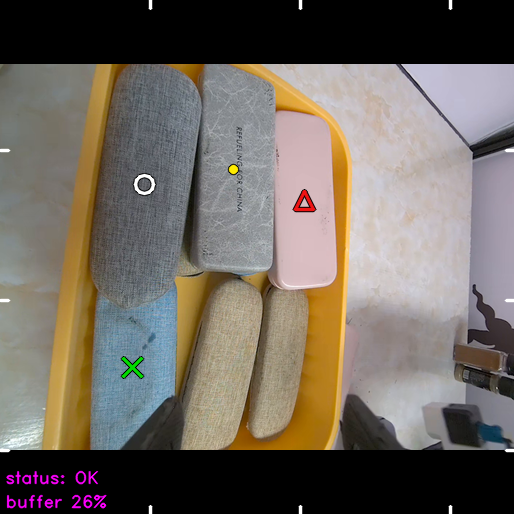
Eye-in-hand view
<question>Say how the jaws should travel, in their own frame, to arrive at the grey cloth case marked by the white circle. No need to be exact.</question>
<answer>7 cm to the left, 7 cm up, 10 cm forward</answer>
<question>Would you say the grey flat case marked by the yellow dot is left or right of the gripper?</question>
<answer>Left</answer>
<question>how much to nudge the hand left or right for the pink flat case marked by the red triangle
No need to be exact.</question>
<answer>5 cm to the right</answer>
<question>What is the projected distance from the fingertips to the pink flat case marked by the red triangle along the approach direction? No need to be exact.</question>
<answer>Roughly 18 cm</answer>
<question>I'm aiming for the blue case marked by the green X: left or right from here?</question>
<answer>Left</answer>
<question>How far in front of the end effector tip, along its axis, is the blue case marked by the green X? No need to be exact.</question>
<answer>Roughly 7 cm</answer>
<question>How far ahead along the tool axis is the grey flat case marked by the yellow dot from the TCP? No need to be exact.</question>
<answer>Roughly 15 cm</answer>
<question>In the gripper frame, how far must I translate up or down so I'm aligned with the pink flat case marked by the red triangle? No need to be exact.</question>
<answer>4 cm up</answer>
